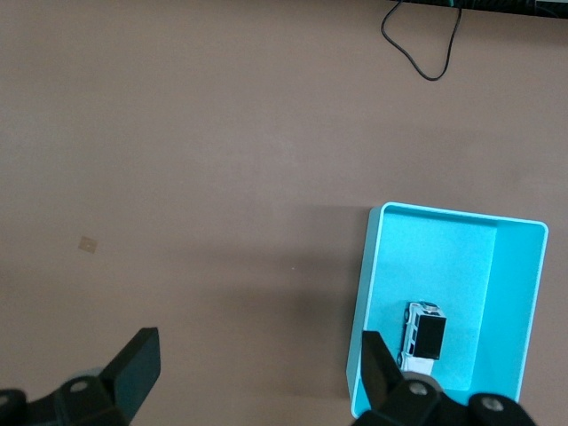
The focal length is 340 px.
1. From this vantage point, how far off is the cyan bin located at x=443, y=253? A rough figure will do.
About 23 in
2. What's the z-distance of pixel x=511, y=356 from the camera? A rough figure will do.
About 20 in
3. How far off is the white jeep toy located at x=423, y=343 from whoever took this picture? A rough figure will do.
About 21 in
4. What's the depth of pixel x=448, y=102 in this frame? A rough figure will do.
About 23 in
5. Say the depth of pixel x=240, y=229. A rough figure will do.
About 23 in
6. Please report the distance between the lens and pixel x=224, y=129. A rough figure will do.
About 23 in
7. How far does pixel x=354, y=44 lie from the point of view of this shot? A rough figure will do.
About 22 in
